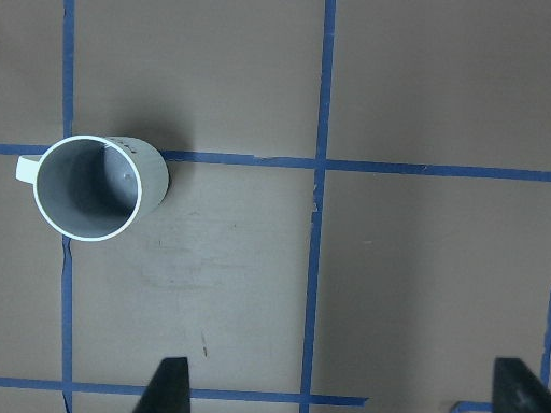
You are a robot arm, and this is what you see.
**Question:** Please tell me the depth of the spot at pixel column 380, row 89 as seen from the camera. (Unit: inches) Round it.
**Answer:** 18 inches

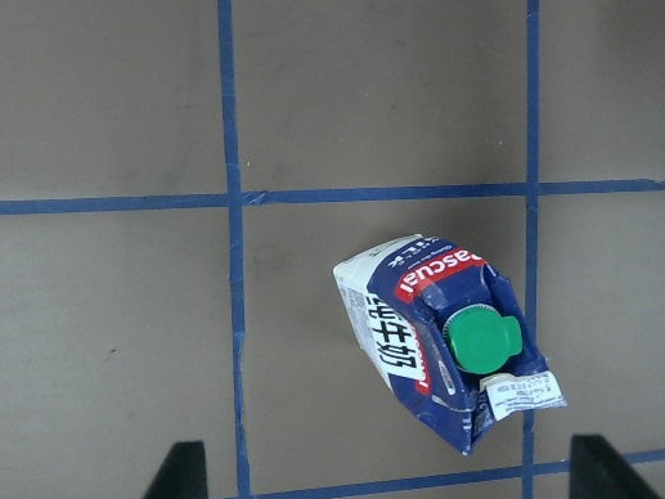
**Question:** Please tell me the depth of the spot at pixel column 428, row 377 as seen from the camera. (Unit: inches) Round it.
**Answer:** 13 inches

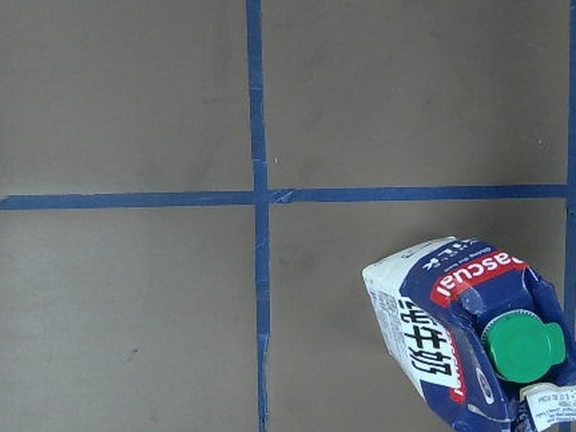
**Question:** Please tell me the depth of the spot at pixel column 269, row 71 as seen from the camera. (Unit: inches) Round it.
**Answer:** 18 inches

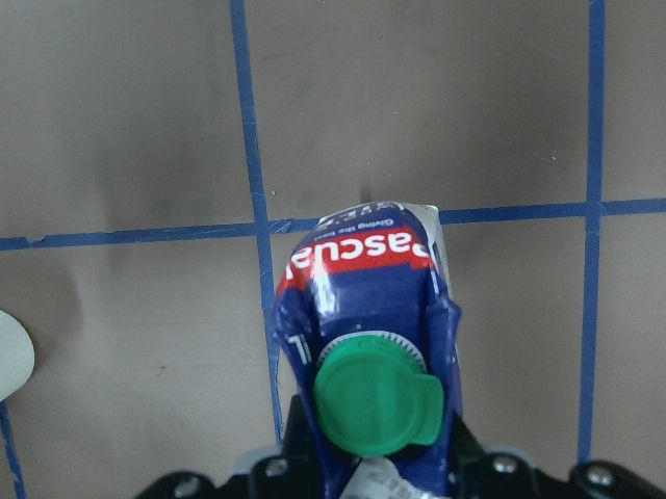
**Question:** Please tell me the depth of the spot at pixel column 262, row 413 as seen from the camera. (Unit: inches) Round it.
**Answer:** 16 inches

